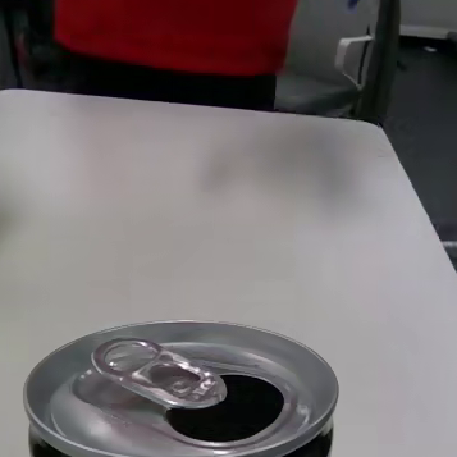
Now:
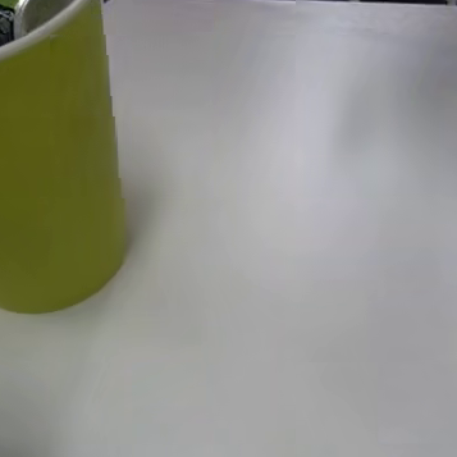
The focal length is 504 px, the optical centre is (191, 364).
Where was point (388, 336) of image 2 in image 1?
[257, 326]
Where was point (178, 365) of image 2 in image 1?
[15, 352]
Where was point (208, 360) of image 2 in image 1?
[52, 347]
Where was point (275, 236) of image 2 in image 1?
[142, 248]
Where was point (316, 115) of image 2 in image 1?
[189, 169]
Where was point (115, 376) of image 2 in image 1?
out of view
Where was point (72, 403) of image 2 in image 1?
out of view
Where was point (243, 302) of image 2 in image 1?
[101, 298]
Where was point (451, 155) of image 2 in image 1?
[312, 200]
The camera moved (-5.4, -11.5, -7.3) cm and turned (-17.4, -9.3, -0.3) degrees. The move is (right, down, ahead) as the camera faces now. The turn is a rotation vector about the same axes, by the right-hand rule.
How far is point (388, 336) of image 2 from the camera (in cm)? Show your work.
In image 1: (257, 326)
Lens distortion: small
With the camera's turn undone = (257, 326) rotated by (17.4, 9.3, 0.3) degrees = (352, 159)
Shift in y = 159 - 336 = -177 px
Pixels from centre = 159 - 364 = -205 px
Depth = (focal length * move down - pixels from centre * move ahead) / shift = (504 * (-11.5) - (-205) * (-7.3)) / (-177) = (-5796 - 1496.5) / (-177) = -7292.5 / (-177) = 41.2 cm
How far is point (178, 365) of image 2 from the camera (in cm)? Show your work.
In image 1: (15, 352)
Lens distortion: small
With the camera's turn undone = (15, 352) rotated by (17.4, 9.3, 0.3) degrees = (97, 196)
Shift in y = 196 - 365 = -169 px
Pixels from centre = 196 - 364 = -168 px
Depth = (focal length * move down - pixels from centre * move ahead) / shift = (504 * (-11.5) - (-168) * (-7.3)) / (-169) = (-5796 - 1226.4) / (-169) = -7022.4 / (-169) = 41.6 cm
